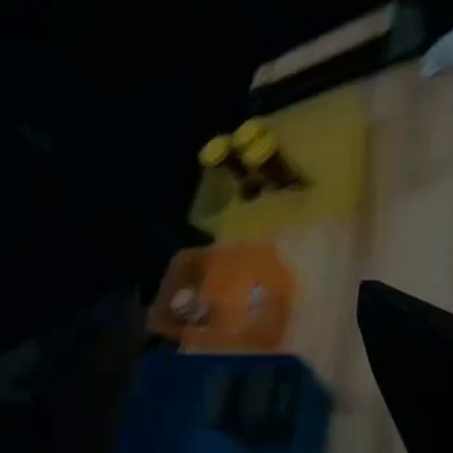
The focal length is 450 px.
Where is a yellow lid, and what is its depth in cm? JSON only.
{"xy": [212, 154], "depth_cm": 69.6}
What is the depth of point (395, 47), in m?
0.72
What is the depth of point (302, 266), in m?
0.59
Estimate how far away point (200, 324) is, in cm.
63.1
